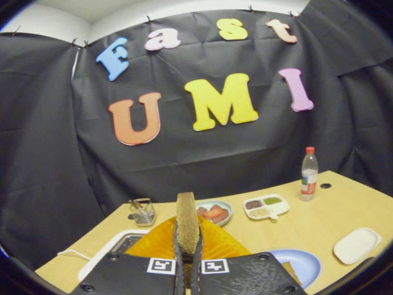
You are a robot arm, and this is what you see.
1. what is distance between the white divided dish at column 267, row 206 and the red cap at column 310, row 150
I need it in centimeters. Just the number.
28.7
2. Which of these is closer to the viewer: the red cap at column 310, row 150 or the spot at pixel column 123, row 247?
spot at pixel column 123, row 247
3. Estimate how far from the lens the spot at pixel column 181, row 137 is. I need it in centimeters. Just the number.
85.4
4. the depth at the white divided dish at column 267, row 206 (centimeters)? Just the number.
53.2
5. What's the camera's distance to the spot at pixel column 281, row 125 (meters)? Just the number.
0.793
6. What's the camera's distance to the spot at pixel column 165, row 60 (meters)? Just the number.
0.821
